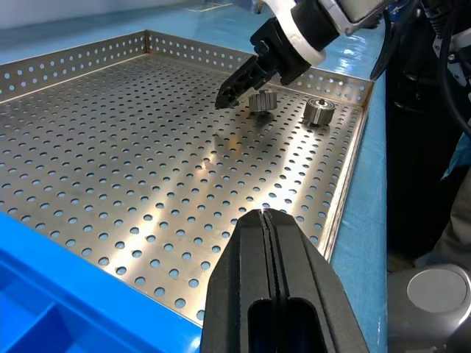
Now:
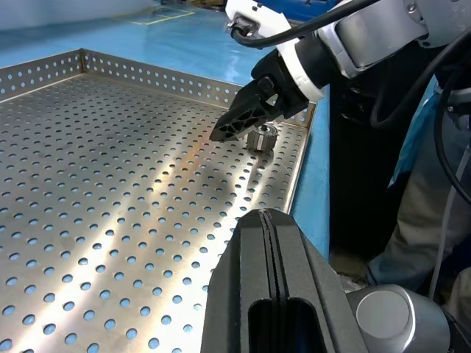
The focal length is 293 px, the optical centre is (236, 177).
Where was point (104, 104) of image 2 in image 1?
[166, 79]
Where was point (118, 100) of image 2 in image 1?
[178, 76]
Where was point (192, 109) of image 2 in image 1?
hidden
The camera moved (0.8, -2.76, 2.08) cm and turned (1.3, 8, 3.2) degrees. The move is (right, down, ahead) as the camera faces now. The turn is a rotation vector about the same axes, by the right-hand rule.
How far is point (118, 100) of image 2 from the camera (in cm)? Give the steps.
Match in image 1: (178, 76)
Lens distortion: small
Corrected for the turn = (178, 76) rotated by (-1.3, -8, -3.2) degrees = (129, 84)
Parallax in y = 84 - 100 = -16 px
Pixels from centre = 84 - 177 = -93 px
Depth = (focal length * move down - pixels from centre * move ahead) / parallax = (293 * (-2.76) - (-93) * 2.08) / (-16) = (-808.68 - (-193.44)) / (-16) = -615.24 / (-16) = 38.5 cm
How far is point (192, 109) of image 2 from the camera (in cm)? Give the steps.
Match in image 1: hidden, so can't triangulate
Depth: about 40.3 cm
